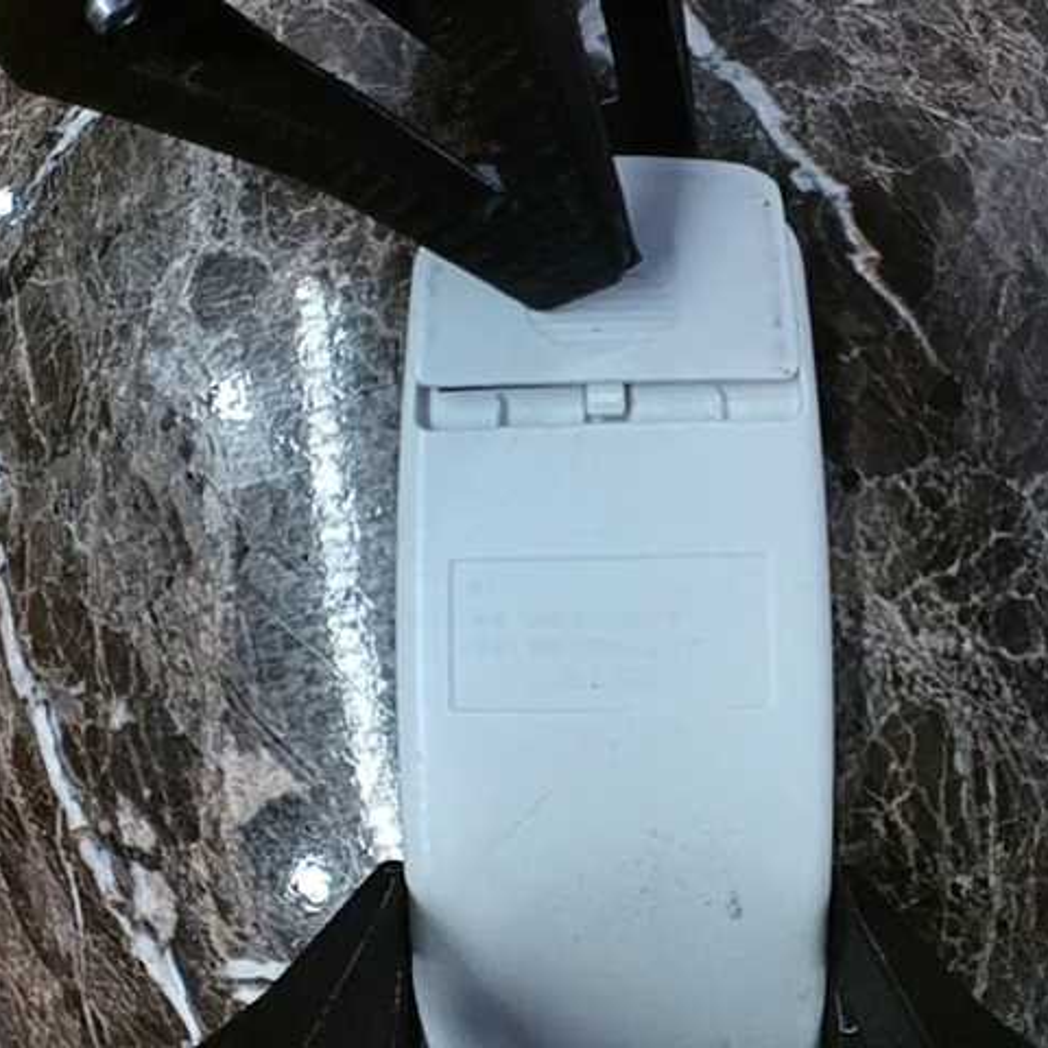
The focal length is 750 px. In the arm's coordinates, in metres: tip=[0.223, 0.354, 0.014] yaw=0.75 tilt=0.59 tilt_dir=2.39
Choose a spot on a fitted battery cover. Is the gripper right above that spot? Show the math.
Fitted battery cover: at (710, 287)
Going straight down, the gripper lands at: (622, 905)
Gap right in the picture ≈ 0.013 m
Gap up in the picture ≈ 0.081 m
Picture right, in the arm's axes = (cos(yaw), sin(yaw)) = (cos(0.75), sin(0.75)) = (0.732, 0.682)
Picture up, in the arm's axes = (-sin(yaw), cos(yaw)) = (-0.682, 0.732)
Move = gap right · picture right + gap up · picture up = 0.013 · (0.732, 0.682) + 0.081 · (-0.682, 0.732) = (-0.046, 0.068) m
Goal = tip + move = (0.223, 0.354) + (-0.046, 0.068) = (0.177, 0.422) m
Length of the move = √((-0.046)² + 0.068²) = 0.082 m
Lined up (within 0.02 m)? 0.082 ≥ 0.02, so no
